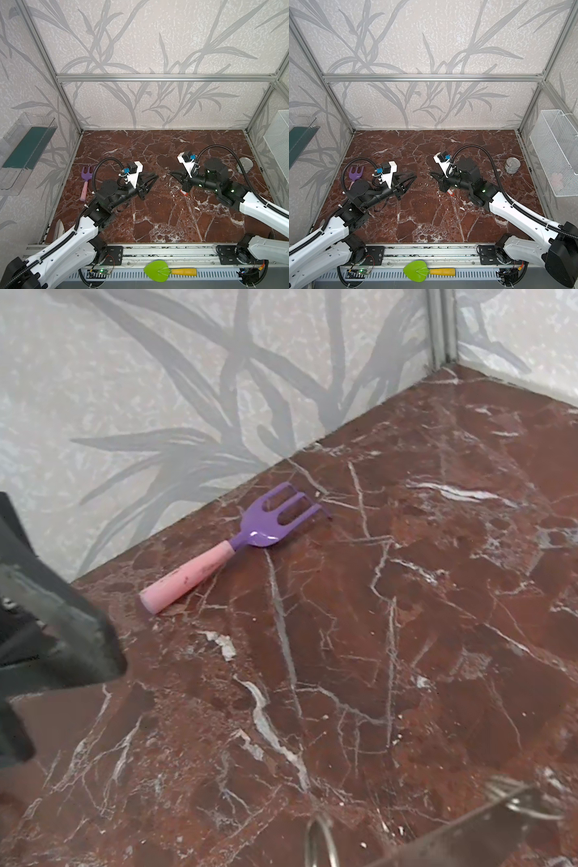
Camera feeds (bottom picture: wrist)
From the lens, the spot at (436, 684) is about 412 mm away.
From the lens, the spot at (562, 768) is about 340 mm away.
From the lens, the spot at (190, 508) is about 751 mm away.
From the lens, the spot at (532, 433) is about 598 mm away.
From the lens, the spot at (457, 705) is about 395 mm away.
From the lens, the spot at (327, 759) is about 397 mm away.
